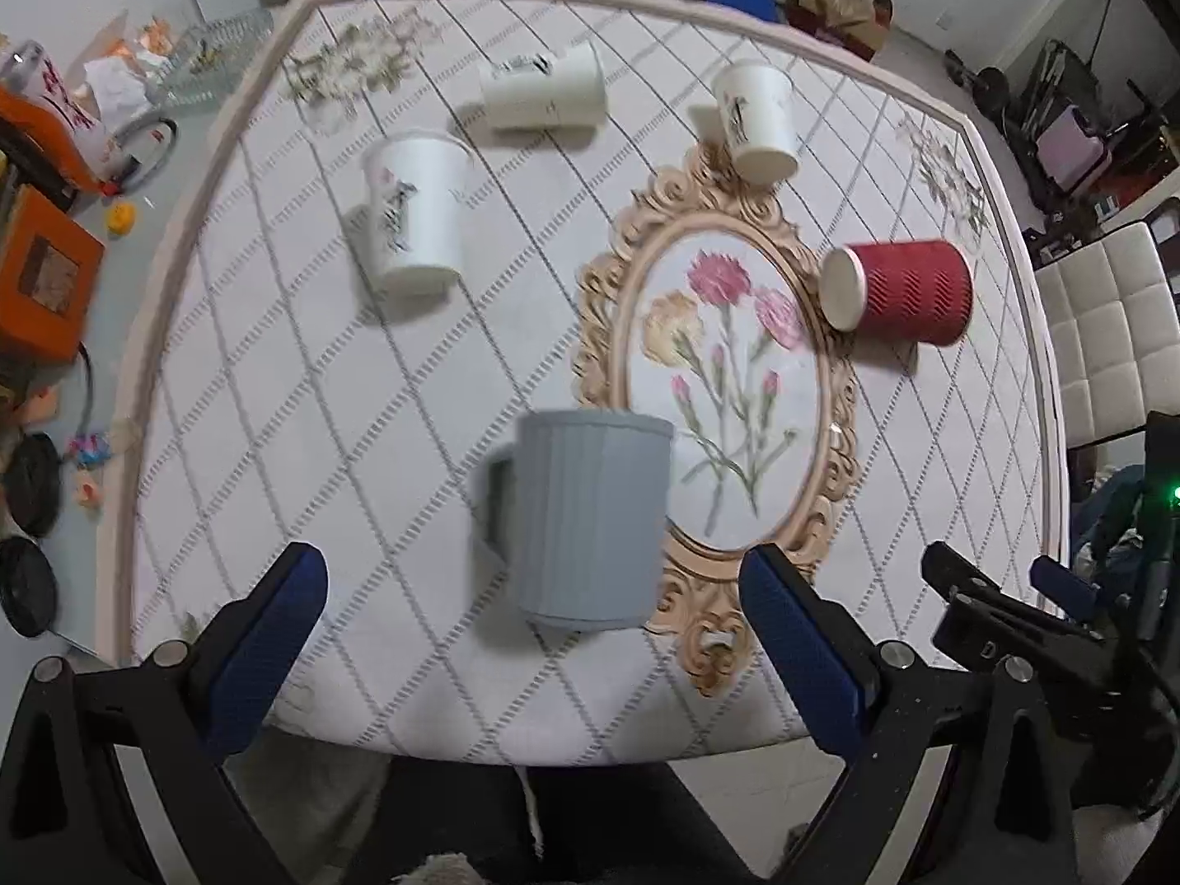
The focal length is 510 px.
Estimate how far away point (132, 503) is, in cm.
28.1
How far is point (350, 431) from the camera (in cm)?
30.2
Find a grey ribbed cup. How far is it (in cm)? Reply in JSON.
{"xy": [587, 522], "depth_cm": 21.9}
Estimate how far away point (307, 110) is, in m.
0.364
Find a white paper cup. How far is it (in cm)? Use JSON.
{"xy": [752, 95], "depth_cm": 31.5}
